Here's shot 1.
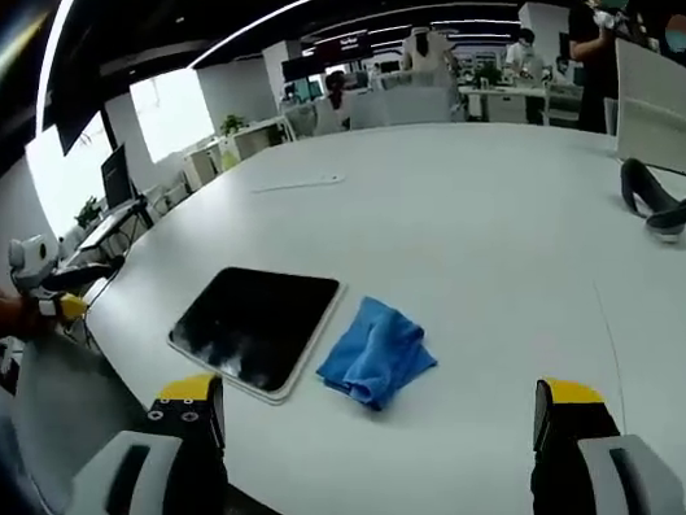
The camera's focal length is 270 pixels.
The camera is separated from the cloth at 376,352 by 8.3in.
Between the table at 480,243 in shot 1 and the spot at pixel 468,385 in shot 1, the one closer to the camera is the spot at pixel 468,385 in shot 1.
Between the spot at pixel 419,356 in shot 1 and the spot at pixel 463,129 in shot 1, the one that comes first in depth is the spot at pixel 419,356 in shot 1.
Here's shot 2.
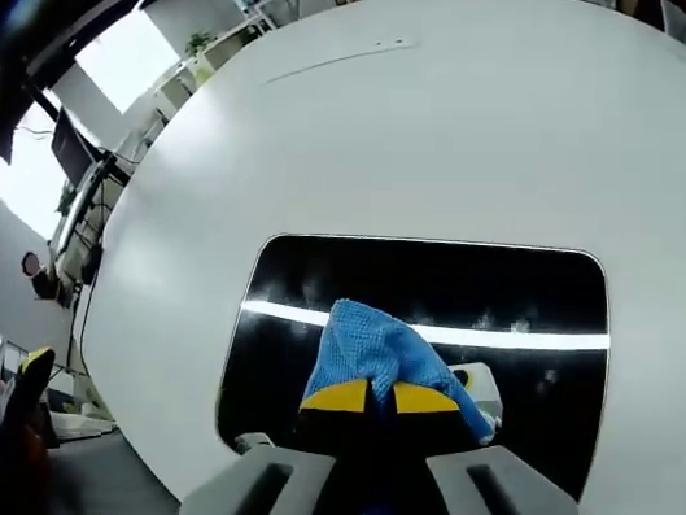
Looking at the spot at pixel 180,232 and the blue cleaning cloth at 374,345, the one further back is the spot at pixel 180,232.
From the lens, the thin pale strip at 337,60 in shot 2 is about 13.4in away.
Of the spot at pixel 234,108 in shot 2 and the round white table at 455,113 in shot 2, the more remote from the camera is the spot at pixel 234,108 in shot 2.
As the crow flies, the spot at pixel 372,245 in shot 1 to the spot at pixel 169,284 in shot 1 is 15.3in.
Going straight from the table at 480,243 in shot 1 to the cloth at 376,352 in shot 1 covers 8.6in.
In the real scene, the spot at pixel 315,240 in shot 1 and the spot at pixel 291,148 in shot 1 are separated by 33.8in, point to point.
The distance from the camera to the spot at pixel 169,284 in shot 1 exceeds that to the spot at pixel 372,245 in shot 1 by 2.5in.
